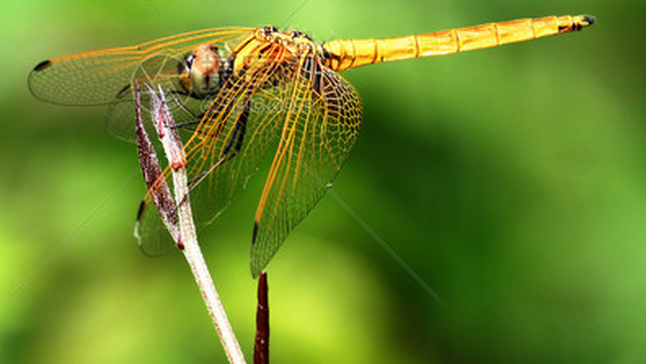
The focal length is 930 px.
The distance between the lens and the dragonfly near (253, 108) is 0.078 metres.
